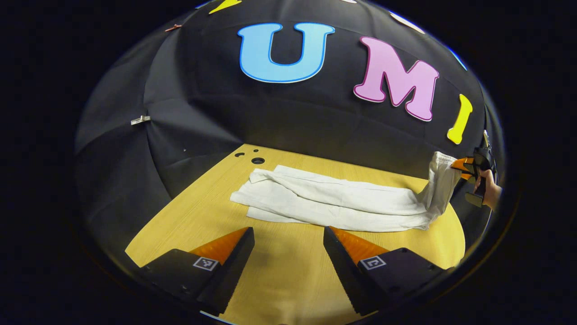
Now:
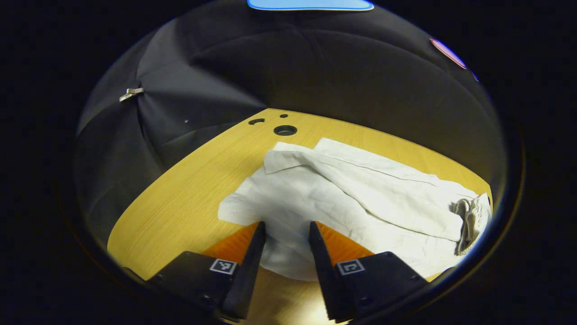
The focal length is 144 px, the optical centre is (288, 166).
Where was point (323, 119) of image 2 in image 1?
[279, 152]
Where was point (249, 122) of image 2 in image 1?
[234, 154]
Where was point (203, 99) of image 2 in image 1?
[201, 135]
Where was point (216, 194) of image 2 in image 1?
[229, 192]
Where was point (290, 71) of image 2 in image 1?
[260, 124]
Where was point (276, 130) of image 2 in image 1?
[252, 160]
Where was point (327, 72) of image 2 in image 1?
[281, 125]
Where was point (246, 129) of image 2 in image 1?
[234, 160]
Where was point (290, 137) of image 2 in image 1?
[261, 165]
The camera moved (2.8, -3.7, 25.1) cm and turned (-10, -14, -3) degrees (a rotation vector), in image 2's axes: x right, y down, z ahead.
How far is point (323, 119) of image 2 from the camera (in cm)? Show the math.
In image 1: (279, 152)
Lens distortion: too large to triangulate
Depth ≈ 35.7 cm
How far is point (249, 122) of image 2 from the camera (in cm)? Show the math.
In image 1: (234, 154)
Lens distortion: too large to triangulate
Depth ≈ 36.3 cm
